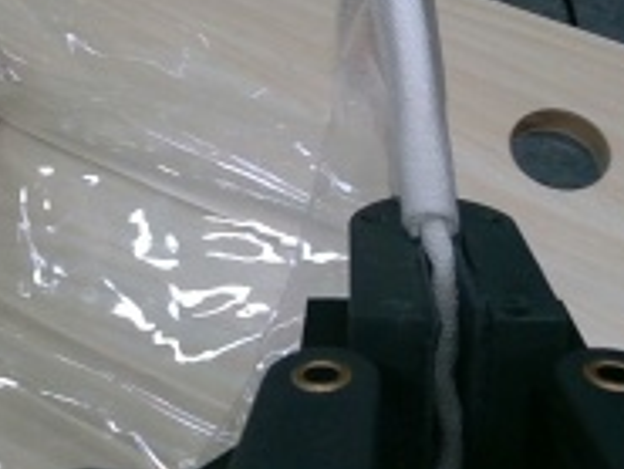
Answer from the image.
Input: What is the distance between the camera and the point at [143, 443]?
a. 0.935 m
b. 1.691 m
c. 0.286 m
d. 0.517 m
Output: c
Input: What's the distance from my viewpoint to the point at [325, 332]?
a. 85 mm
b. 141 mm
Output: a
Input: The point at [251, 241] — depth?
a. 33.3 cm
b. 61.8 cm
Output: a
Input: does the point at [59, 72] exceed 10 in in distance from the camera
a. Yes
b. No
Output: a
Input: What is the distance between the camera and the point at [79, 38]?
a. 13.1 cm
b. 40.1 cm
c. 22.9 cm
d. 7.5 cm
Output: b
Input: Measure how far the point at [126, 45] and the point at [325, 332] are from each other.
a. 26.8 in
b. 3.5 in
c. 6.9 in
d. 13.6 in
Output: d
